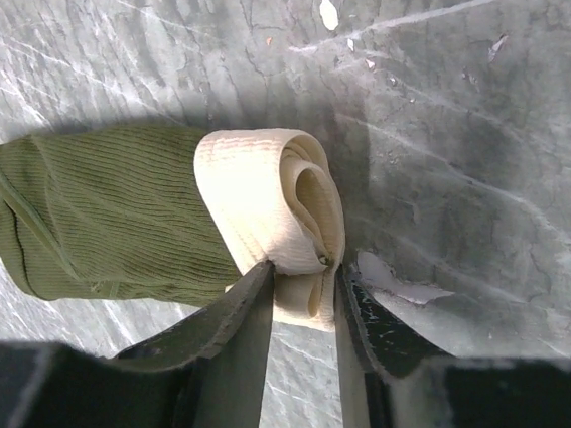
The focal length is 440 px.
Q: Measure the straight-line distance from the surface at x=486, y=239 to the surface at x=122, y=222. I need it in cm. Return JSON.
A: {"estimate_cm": 14.1}
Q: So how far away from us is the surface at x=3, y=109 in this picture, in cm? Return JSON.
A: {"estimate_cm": 25.3}
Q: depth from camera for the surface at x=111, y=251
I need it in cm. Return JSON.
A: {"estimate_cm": 19.8}
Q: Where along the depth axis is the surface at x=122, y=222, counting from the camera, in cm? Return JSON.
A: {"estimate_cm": 18.5}
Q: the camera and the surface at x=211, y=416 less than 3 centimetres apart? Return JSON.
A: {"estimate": false}
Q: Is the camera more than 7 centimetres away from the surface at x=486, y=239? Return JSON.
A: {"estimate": true}
